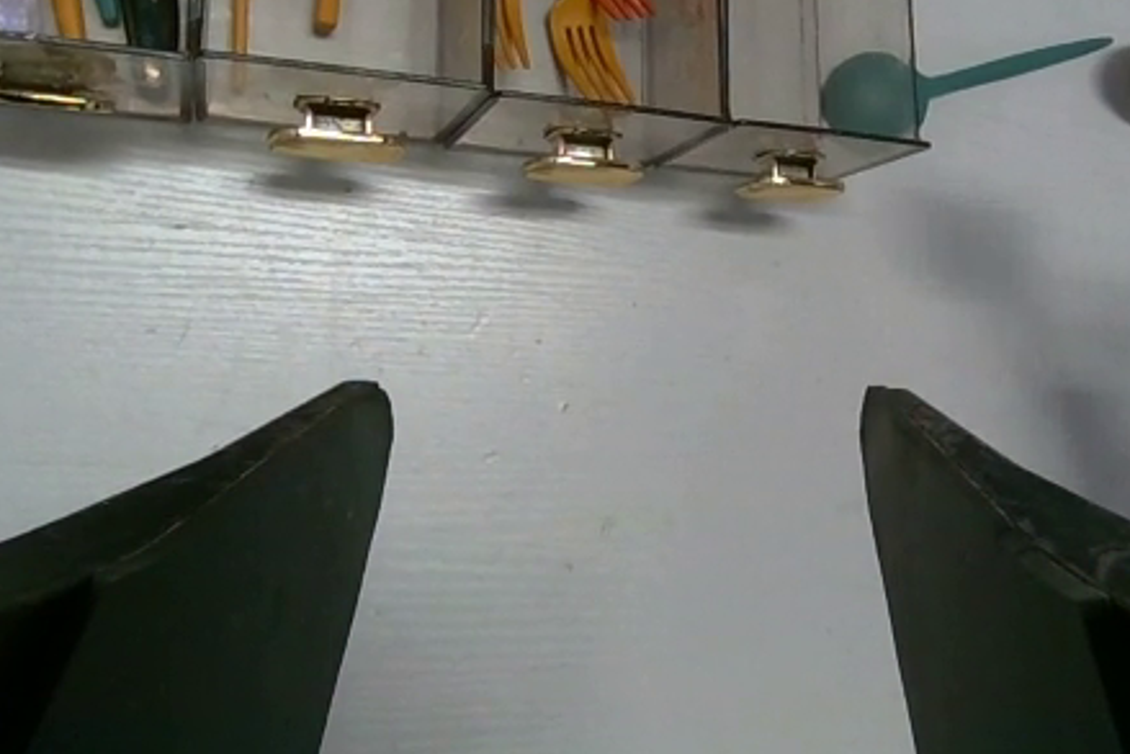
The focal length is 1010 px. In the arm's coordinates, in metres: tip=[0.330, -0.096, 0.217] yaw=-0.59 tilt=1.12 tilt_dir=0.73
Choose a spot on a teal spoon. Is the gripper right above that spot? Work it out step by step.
Teal spoon: at (873, 93)
Going straight down, the gripper lands at: (362, 441)
Error right in the picture ≈ 0.176 m
Error up in the picture ≈ 0.134 m
Picture right, in the arm's axes = (cos(yaw), sin(yaw)) = (cos(-0.59), sin(-0.59)) = (0.831, -0.556)
Picture up, in the arm's axes = (-sin(yaw), cos(yaw)) = (0.556, 0.831)
Move = error right * picture right + error up * picture up = 0.176 * (0.831, -0.556) + 0.134 * (0.556, 0.831) = (0.221, 0.013) m
Goal = tip + move = (0.330, -0.096) + (0.221, 0.013) = (0.551, -0.083) m
Distance to move = sqrt(0.221^2 + 0.013^2) = 0.221 m
Lined up (within 0.02 m)? 0.221 >= 0.02, so no
